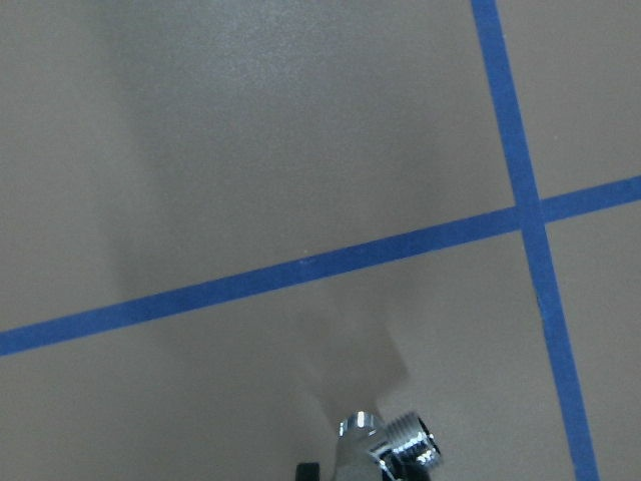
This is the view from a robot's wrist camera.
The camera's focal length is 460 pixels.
- From this vantage point, how far off is point x=454, y=46?
- 18.6 cm.
- what depth is point x=116, y=112 at
- 18.6 cm.
- depth from camera for point x=585, y=30
- 18.7 cm.
- Looking at this photo, what's the depth of point x=267, y=392?
- 19.4 cm.
- Less than 8 cm from the camera: is that where point x=385, y=20 is? Write 1 for yes and 0 for no.
- 0
